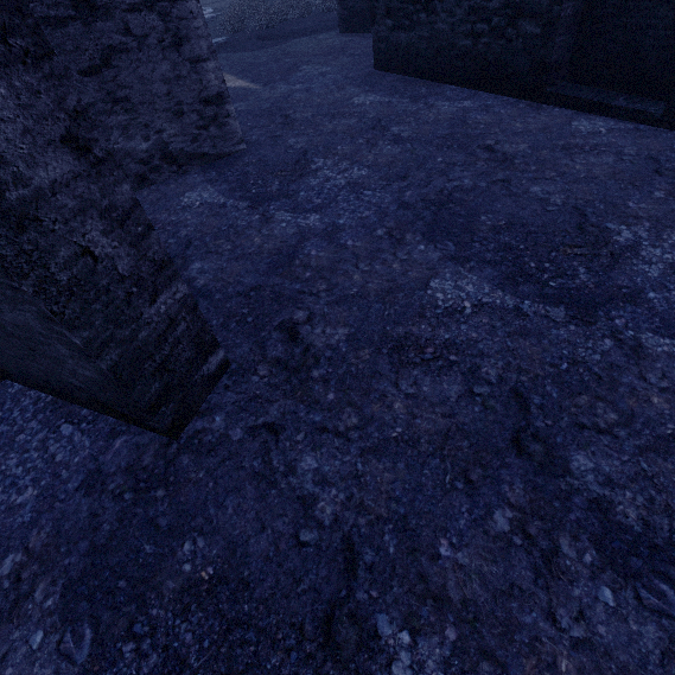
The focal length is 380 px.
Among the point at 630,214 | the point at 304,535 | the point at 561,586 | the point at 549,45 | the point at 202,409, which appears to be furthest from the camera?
the point at 549,45

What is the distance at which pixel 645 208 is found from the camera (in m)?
3.15

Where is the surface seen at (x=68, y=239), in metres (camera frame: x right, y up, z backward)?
(-1.05, 0.39, -1.53)

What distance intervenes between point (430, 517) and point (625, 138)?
4610 millimetres

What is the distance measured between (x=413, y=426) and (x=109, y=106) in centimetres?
474

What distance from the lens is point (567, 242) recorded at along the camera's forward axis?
3.01 meters

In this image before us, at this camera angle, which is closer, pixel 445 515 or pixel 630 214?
pixel 445 515

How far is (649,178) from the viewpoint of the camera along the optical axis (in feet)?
11.3

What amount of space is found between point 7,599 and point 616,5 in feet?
23.6

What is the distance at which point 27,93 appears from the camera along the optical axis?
132 centimetres

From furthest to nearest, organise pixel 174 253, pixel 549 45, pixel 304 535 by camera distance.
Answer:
pixel 549 45, pixel 174 253, pixel 304 535

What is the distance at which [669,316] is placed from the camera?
2379 millimetres

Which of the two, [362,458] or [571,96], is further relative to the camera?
[571,96]

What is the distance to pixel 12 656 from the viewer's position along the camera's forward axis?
1.75m

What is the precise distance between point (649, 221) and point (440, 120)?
3.04 metres

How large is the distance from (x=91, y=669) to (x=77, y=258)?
1.74 metres

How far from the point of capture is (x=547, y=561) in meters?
1.63

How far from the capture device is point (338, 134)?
17.1 feet

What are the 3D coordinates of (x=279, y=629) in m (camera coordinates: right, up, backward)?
(-0.25, -1.25, -1.64)

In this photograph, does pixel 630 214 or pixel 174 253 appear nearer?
pixel 630 214

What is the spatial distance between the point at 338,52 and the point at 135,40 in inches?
223

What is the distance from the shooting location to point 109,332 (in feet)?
5.86

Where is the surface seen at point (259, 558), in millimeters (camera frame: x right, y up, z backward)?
(-371, -1058, -1843)
